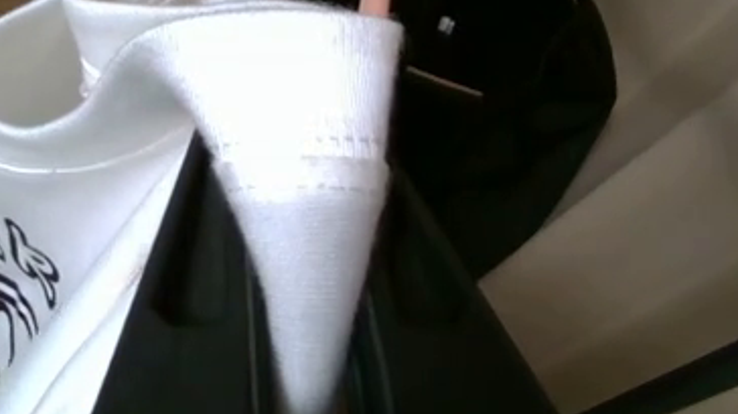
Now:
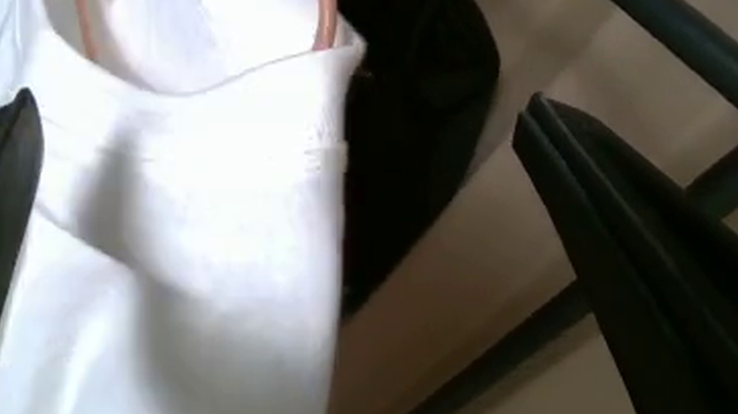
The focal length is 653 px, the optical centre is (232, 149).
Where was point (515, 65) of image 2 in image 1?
[630, 105]
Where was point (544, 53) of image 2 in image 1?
[670, 96]
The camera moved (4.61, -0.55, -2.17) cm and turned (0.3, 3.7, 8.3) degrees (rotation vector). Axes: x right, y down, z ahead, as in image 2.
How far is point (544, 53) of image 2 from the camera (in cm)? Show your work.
Same point in image 1: (670, 96)
Lens distortion: too large to triangulate
Estimated depth: about 63.6 cm
